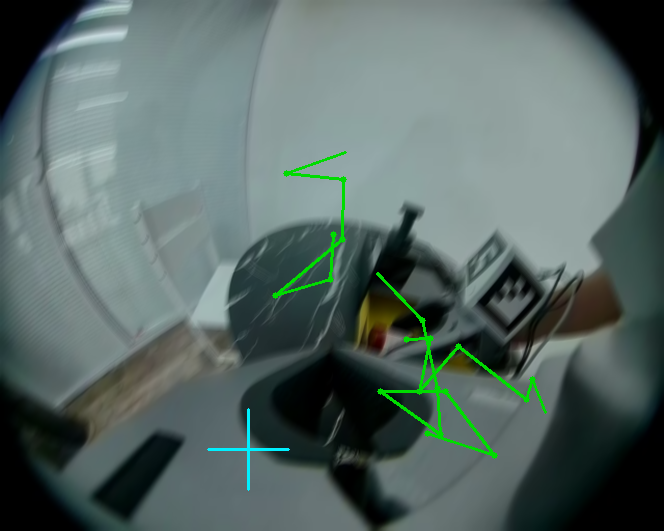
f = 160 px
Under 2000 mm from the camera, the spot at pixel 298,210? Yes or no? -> yes
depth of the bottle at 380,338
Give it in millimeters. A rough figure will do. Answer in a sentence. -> The range from the camera to the bottle at 380,338 is 181 mm.
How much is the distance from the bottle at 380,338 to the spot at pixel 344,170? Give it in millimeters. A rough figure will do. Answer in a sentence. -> The distance from the bottle at 380,338 to the spot at pixel 344,170 is 820 mm.
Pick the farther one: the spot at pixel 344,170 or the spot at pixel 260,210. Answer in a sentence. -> Comparing the spot at pixel 260,210 and the spot at pixel 344,170, the more distant object is the spot at pixel 260,210.
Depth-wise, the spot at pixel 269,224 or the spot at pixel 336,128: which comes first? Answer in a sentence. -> The nearer to the camera, of the spot at pixel 269,224 and the spot at pixel 336,128, is the spot at pixel 336,128.
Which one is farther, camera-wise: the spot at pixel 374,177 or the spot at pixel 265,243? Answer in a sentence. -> Of the spot at pixel 374,177 and the spot at pixel 265,243, the camera is farther from the spot at pixel 374,177.
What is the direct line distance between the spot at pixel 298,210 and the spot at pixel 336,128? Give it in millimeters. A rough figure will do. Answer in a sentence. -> From the spot at pixel 298,210 to the spot at pixel 336,128 it is 519 mm.
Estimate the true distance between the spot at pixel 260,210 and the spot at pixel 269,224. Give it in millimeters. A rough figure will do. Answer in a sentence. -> The straight-line distance between the spot at pixel 260,210 and the spot at pixel 269,224 is 120 mm.
